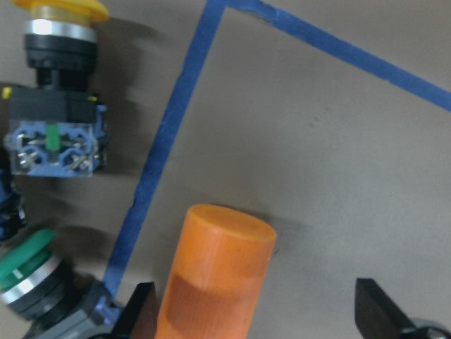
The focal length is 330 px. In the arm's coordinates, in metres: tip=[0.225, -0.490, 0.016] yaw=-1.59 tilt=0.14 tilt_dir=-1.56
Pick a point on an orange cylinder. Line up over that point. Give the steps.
Orange cylinder: pixel (214, 272)
Spot straight below the gripper: (252, 288)
Error right in the image ≈ -0.019 m
Error up in the image ≈ 0.014 m
Image right, in the arm's axes = (cos(yaw), sin(yaw)) = (cos(-1.59), sin(-1.59)) = (-0.019, -1.000)
Image up, in the arm's axes = (-sin(yaw), cos(yaw)) = (1.000, -0.019)
Move = error right * image right + error up * image up = -0.019 * (-0.019, -1.000) + 0.014 * (1.000, -0.019) = (0.014, 0.019) m
Goal = tip + move = (0.225, -0.490) + (0.014, 0.019) = (0.239, -0.471) m
Length of the move = sqrt(0.014^2 + 0.019^2) = 0.024 m
Lined up already (within 0.02 m)? 0.024 >= 0.02, so no
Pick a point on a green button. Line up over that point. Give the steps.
Green button: pixel (29, 272)
Spot straight below the gripper: (252, 288)
Error right in the image ≈ -0.101 m
Error up in the image ≈ 0.016 m
Image right, in the arm's axes = (cos(yaw), sin(yaw)) = (cos(-1.59), sin(-1.59)) = (-0.019, -1.000)
Image up, in the arm's axes = (-sin(yaw), cos(yaw)) = (1.000, -0.019)
Move = error right * image right + error up * image up = -0.101 * (-0.019, -1.000) + 0.016 * (1.000, -0.019) = (0.018, 0.101) m
Goal = tip + move = (0.225, -0.490) + (0.018, 0.101) = (0.243, -0.389) m
Length of the move = sqrt(0.018^2 + 0.101^2) = 0.103 m
Lined up already (within 0.02 m)? 0.103 >= 0.02, so no
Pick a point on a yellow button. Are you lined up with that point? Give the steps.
Yellow button: pixel (57, 85)
Spot straight below the gripper: (252, 288)
Error right in the image ≈ -0.085 m
Error up in the image ≈ 0.098 m
Image right, in the arm's axes = (cos(yaw), sin(yaw)) = (cos(-1.59), sin(-1.59)) = (-0.019, -1.000)
Image up, in the arm's axes = (-sin(yaw), cos(yaw)) = (1.000, -0.019)
Move = error right * image right + error up * image up = -0.085 * (-0.019, -1.000) + 0.098 * (1.000, -0.019) = (0.100, 0.083) m
Goal = tip + move = (0.225, -0.490) + (0.100, 0.083) = (0.325, -0.407) m
Length of the move = sqrt(0.100^2 + 0.083^2) = 0.130 m
Lined up (within 0.02 m)? 0.130 >= 0.02, so no
